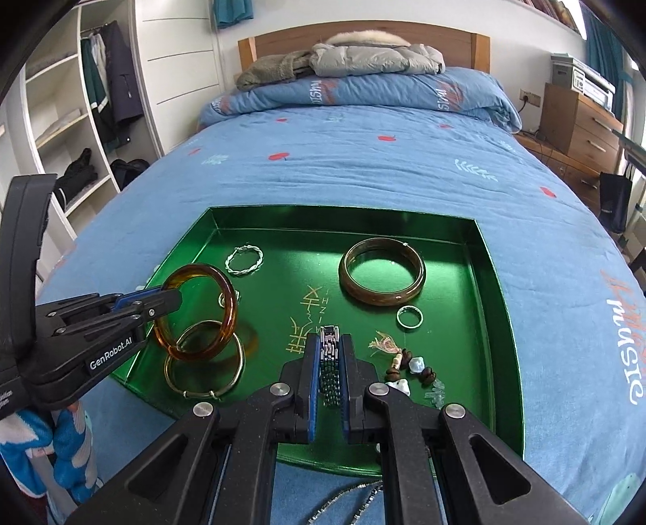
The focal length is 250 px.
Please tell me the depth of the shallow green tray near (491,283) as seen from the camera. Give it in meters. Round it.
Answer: It's about 0.17 meters away.
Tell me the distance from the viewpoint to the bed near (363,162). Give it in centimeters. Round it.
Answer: Somewhere near 41 centimeters.
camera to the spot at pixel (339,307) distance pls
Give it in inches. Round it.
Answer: Estimated at 8 inches.
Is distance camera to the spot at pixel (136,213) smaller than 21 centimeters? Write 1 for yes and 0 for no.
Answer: 0
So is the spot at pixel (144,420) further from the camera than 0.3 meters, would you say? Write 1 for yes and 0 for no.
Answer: 0
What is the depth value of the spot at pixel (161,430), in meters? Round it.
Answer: About 0.13 meters from the camera.
